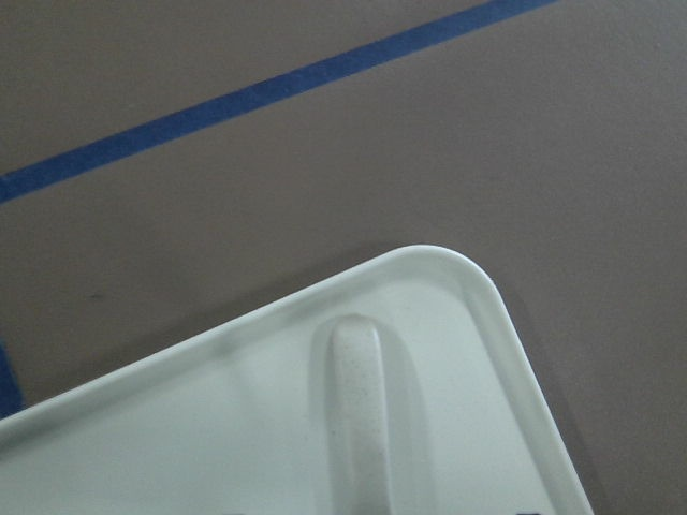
I need to know which of the surface at (180,493) and the surface at (524,253) is farther from the camera.
=> surface at (524,253)
How far back from the lens is the surface at (327,466), in cm? No need to be exact. Leave out the unit.
=> 19
Depth of the surface at (667,299) from the viewer, in cm? No need to be exact. Leave out the unit.
=> 22
How far back from the lens is the surface at (552,417), in cm? No need to be exact. Leave out the unit.
=> 20
